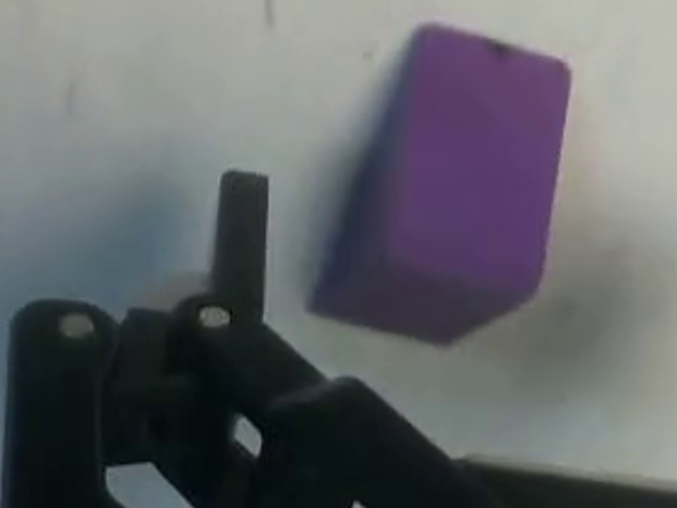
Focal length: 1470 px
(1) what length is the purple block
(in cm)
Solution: 5.6 centimeters
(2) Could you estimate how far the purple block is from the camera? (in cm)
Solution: 24.2 centimeters
